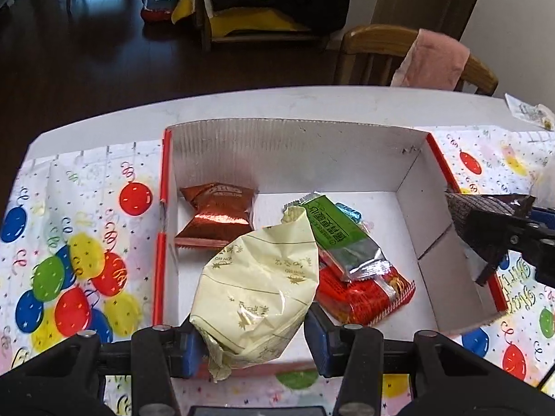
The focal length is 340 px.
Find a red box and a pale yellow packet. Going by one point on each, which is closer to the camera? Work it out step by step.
Red box: at (165, 245), depth ≈ 24.2 cm
Pale yellow packet: at (261, 291), depth ≈ 13.5 cm
Comparison: 13.5 < 24.2
Closer to the camera: pale yellow packet
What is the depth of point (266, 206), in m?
0.392
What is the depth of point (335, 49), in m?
1.973
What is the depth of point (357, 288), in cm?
31.3
